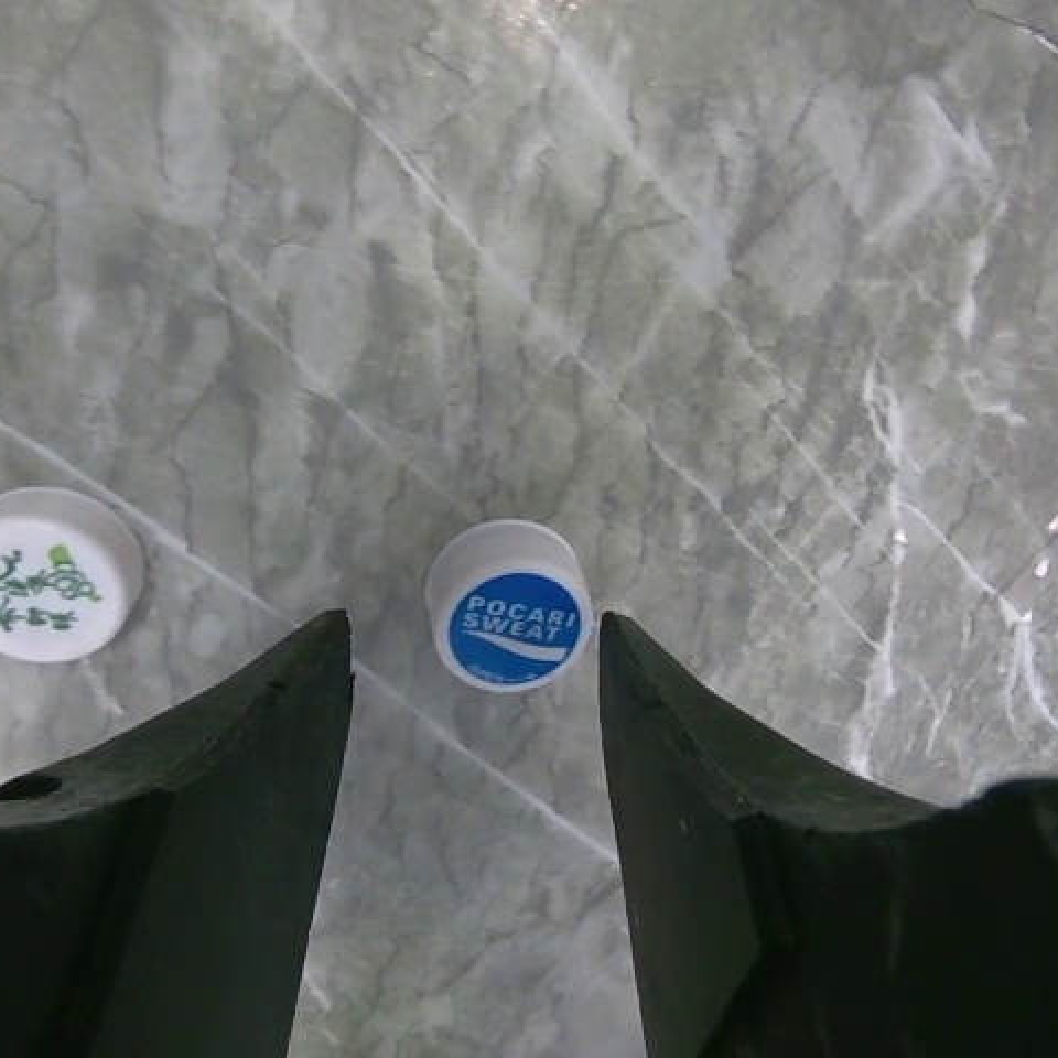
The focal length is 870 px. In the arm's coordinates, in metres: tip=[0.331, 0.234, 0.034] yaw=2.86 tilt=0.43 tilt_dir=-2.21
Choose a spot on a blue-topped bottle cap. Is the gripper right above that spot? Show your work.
Blue-topped bottle cap: at (512, 605)
Going straight down, the gripper lands at: (466, 612)
Gap right in the image ≈ 0.009 m
Gap up in the image ≈ 0.002 m
Image right, in the arm's axes = (cos(yaw), sin(yaw)) = (cos(2.86), sin(2.86)) = (-0.961, 0.278)
Image up, in the arm's axes = (-sin(yaw), cos(yaw)) = (-0.278, -0.961)
Move = gap right * image right + gap up * image up = 0.009 * (-0.961, 0.278) + 0.002 * (-0.278, -0.961) = (-0.009, 0.001) m
Target = tip + move = (0.331, 0.234) + (-0.009, 0.001) = (0.322, 0.235) m
Distance to move = sqrt((-0.009)^2 + 0.001^2) = 0.009 m
Lined up (within 0.02 m)? 0.009 < 0.02, so yes
